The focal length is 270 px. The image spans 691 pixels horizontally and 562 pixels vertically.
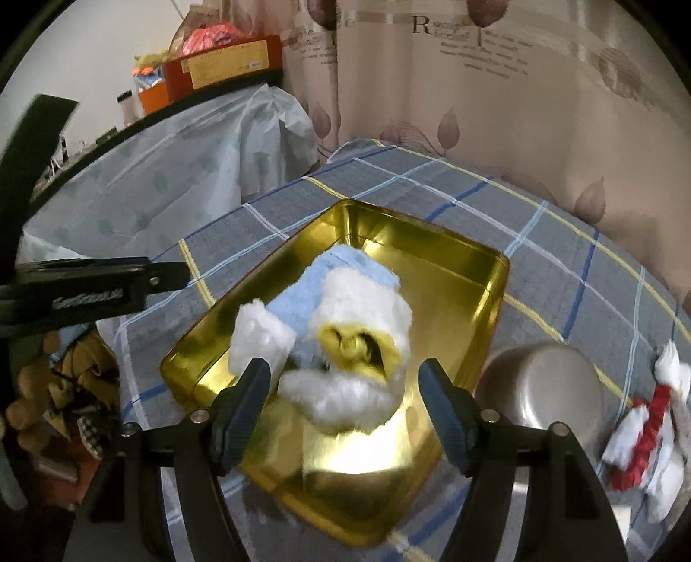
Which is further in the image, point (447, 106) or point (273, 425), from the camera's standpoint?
point (447, 106)

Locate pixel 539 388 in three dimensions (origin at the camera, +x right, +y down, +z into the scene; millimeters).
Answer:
(124, 60, 128)

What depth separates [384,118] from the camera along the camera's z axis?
47.4cm

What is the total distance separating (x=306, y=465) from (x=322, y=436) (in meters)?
0.023

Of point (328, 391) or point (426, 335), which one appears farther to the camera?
point (426, 335)

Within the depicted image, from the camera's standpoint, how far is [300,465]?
15.0cm

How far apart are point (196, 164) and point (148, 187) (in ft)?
0.499

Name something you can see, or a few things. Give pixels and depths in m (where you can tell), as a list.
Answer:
- small white fluffy cloth (259,337): 0.159 m
- light blue towel (341,264)
- steel bowl (544,389): 0.126 m
- gold tin tray (458,268): 0.237 m

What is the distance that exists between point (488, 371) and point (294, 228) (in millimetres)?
260

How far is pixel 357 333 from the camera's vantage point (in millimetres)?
124

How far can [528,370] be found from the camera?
138 millimetres

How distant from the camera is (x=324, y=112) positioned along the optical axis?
46.8cm

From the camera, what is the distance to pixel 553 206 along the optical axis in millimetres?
315

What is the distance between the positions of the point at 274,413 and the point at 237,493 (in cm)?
6.9

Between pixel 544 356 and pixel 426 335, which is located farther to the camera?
pixel 426 335

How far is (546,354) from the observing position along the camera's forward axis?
141 mm

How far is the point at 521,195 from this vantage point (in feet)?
1.113

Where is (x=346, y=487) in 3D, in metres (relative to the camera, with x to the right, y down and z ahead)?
(0.001, 0.124, 0.137)
